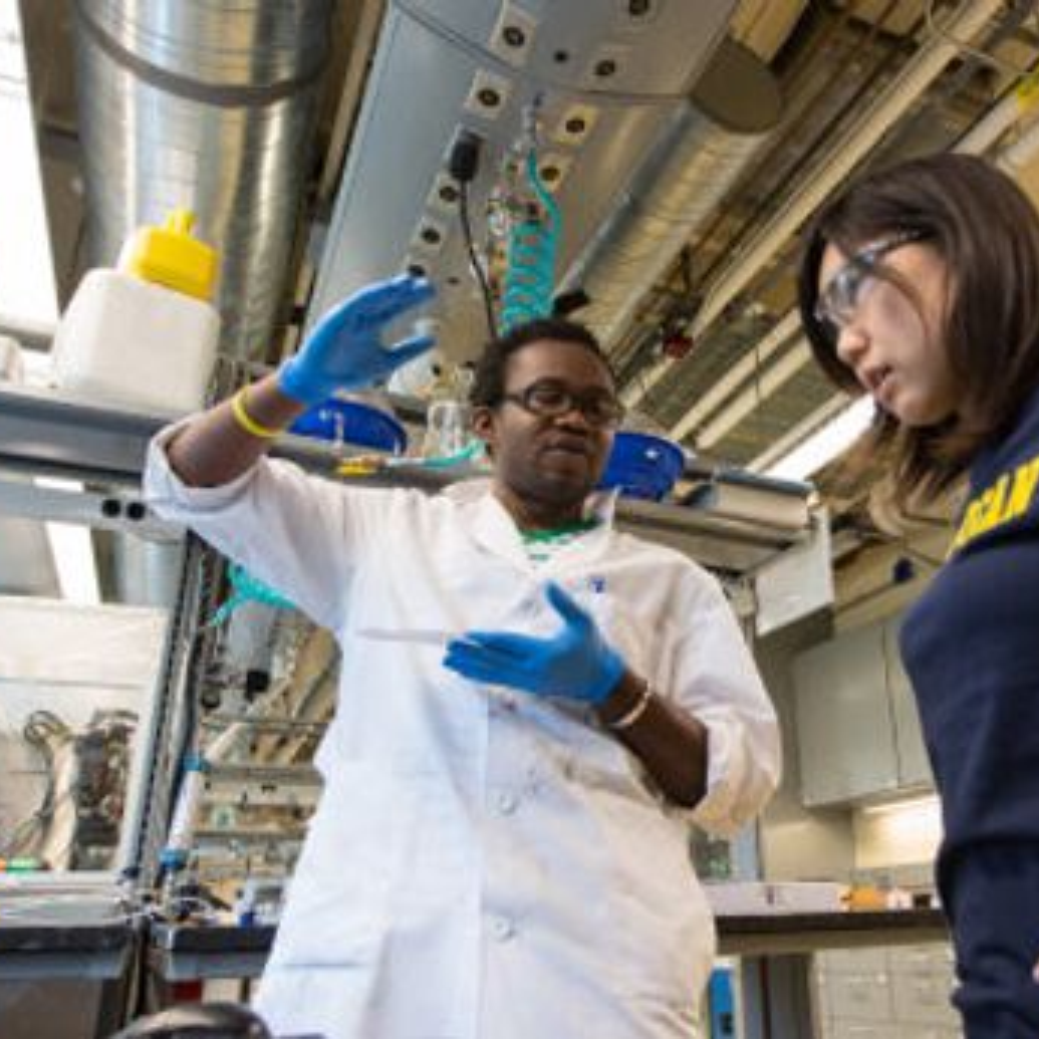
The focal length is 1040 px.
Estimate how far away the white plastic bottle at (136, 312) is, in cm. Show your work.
Endpoints: (177, 209), (177, 415)
Actual size ~ 31.3 cm
Size in pixels = 415 - 209 = 206 px
Depth = focal length * actual size / size in pixels = 1040 * 31.3 / 206 = 158.0 cm
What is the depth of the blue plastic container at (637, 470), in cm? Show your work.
Endpoints: (608, 455), (683, 476)
Actual size ~ 14.2 cm
Size in pixels = sqrt((683 - 608)**2 + (476 - 455)**2) = 78 px
Depth = focal length * actual size / size in pixels = 1040 * 14.2 / 78 = 189.3 cm
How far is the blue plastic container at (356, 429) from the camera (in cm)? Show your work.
Endpoints: (294, 421), (408, 443)
Actual size ~ 19.7 cm
Size in pixels = sqrt((408 - 294)**2 + (443 - 421)**2) = 116 px
Depth = focal length * actual size / size in pixels = 1040 * 19.7 / 116 = 176.6 cm
